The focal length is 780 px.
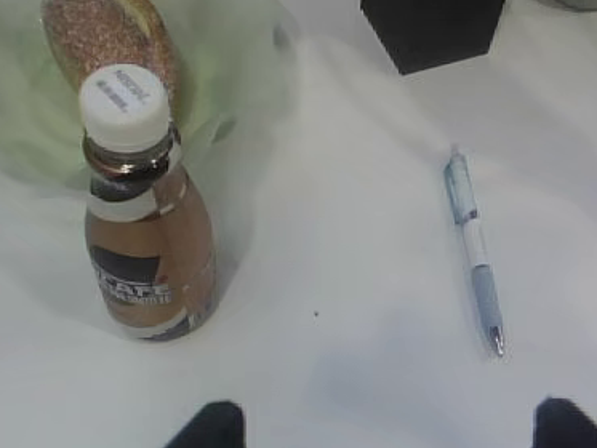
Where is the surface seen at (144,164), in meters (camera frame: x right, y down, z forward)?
(-0.060, -0.024, 0.320)

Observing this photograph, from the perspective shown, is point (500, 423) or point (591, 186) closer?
point (500, 423)

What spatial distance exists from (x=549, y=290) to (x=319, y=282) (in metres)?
0.138

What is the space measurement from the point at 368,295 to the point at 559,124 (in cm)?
19.5

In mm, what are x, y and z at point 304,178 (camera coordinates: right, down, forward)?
(4, -28, 493)

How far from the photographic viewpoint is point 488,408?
41.4 centimetres

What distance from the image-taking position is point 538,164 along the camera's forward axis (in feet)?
1.673

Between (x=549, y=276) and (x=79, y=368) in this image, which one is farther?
(x=549, y=276)

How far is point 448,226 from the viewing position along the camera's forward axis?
0.478 meters

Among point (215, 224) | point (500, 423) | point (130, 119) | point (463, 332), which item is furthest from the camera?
point (215, 224)

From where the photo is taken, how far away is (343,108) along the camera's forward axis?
52.7cm

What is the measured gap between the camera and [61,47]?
0.473m

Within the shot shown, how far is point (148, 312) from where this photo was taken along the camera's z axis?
393 millimetres

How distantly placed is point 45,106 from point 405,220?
9.19 inches

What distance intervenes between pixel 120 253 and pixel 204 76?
0.204 metres

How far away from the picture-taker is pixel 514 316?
44.6 centimetres

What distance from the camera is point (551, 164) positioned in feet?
1.674

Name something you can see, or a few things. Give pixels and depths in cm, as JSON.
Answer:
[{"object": "coffee", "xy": [146, 236], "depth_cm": 34.8}]
